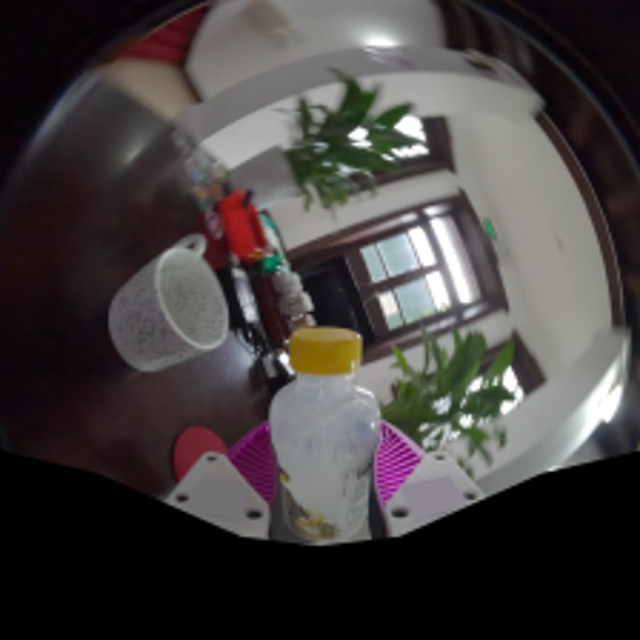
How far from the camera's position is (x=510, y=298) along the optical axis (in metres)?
2.901

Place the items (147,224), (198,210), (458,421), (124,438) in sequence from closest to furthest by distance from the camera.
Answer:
(124,438) < (147,224) < (198,210) < (458,421)

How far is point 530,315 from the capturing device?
2.747 meters

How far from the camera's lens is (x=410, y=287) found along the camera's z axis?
11.570ft

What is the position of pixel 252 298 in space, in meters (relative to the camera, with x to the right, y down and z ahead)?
(-0.120, -0.036, 0.429)

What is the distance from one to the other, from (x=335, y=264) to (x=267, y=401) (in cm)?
84.7

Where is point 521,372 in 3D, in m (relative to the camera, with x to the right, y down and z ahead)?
(2.855, 0.766, 2.614)

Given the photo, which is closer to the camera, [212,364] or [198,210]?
[212,364]

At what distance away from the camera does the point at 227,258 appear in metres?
0.428

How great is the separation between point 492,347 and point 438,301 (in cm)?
108.8

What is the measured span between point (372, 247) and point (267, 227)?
3255mm

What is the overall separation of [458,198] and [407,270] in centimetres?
138.5

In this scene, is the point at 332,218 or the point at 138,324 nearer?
the point at 138,324

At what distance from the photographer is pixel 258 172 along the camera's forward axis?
0.524 metres

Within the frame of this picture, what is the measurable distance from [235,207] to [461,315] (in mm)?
3537

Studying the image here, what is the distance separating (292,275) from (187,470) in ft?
1.516

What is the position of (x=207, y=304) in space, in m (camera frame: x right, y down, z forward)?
(-0.111, -0.015, 0.228)

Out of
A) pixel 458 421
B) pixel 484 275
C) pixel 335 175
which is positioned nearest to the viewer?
pixel 458 421

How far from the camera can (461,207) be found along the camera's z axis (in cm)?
298.3

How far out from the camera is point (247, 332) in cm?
40.3

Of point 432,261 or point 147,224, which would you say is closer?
point 147,224

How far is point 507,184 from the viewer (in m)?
2.129

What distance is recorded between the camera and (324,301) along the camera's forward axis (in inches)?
39.75
